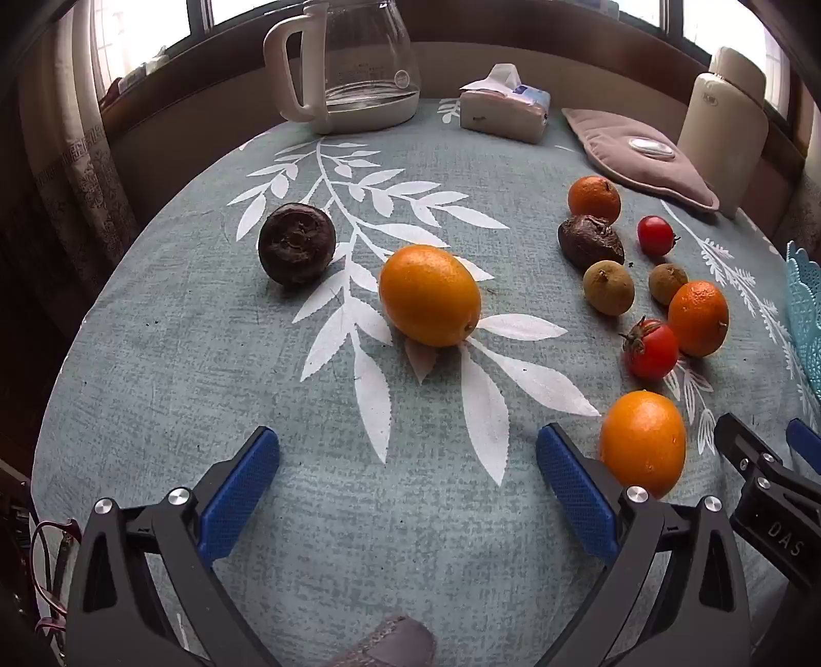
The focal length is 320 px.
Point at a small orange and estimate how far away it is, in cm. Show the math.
Position in the image: (429, 295)
Opposite edges: (390, 256), (468, 334)
Span in pixels = sqrt((468 - 390)^2 + (334 - 256)^2) = 110 px
Physical span: about 4.2 cm
Depth = focal length * physical span / span in pixels = 320 * 4.2 / 110 = 12.2 cm
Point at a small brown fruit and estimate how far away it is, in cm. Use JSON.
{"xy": [608, 283], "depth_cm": 12.7}
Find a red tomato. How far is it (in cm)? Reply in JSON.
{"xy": [651, 346], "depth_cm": 10.5}
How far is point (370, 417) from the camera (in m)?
0.116
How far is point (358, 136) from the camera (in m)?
0.289
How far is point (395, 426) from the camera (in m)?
0.114
